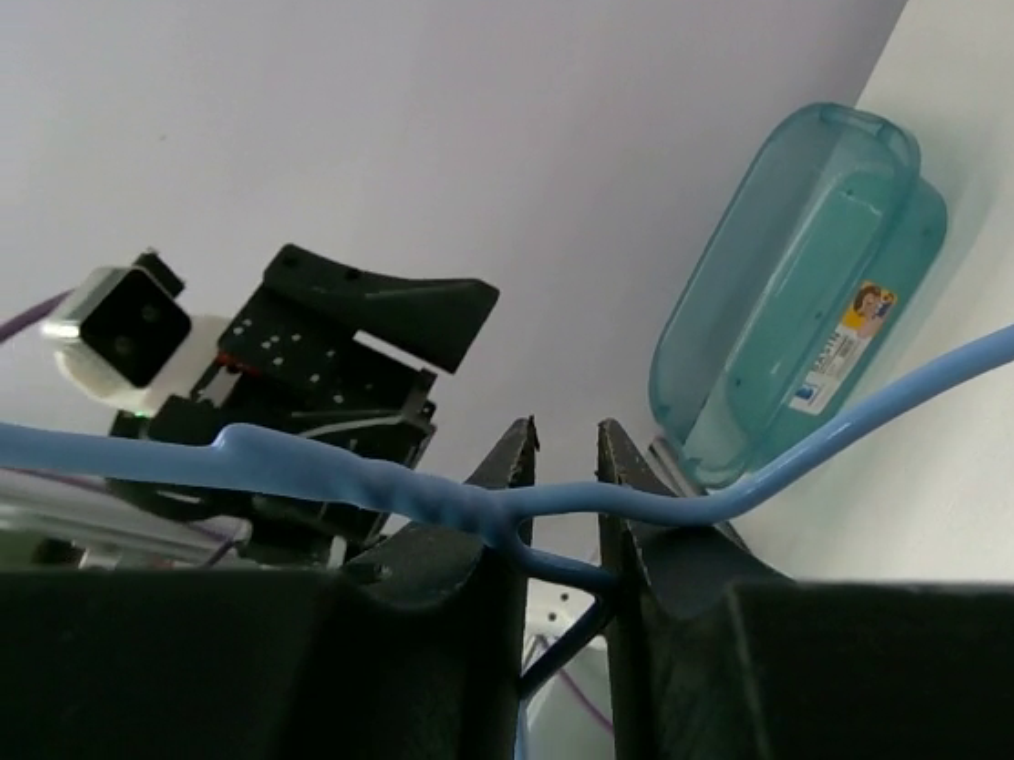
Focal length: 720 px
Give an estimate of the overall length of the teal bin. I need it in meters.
0.362 metres, roughly.
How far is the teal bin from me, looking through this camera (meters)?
0.738 metres.
